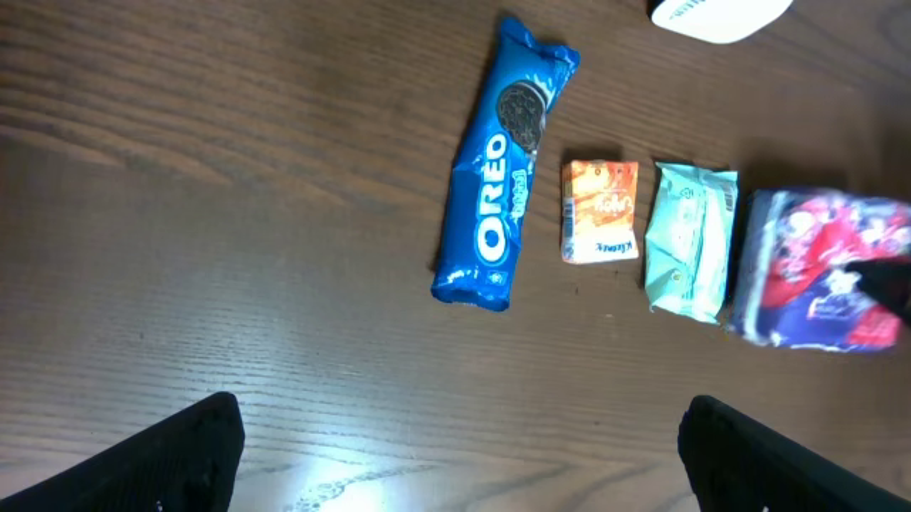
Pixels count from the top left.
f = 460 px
Identify the one nearer the gripper fingertips: the orange packet near column 599, row 182 or the mint-green packet near column 691, row 226.
Answer:
the orange packet
Determine, in the wrist camera frame, whether the TCP must shift up or down to point straight at the blue Oreo pack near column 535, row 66.
Answer:
up
Give the along-axis distance from the fingertip plane to the blue Oreo pack.
Answer:
265 mm
does the gripper need to shift left to line up with the blue Oreo pack
(Y/N)
Answer:
N
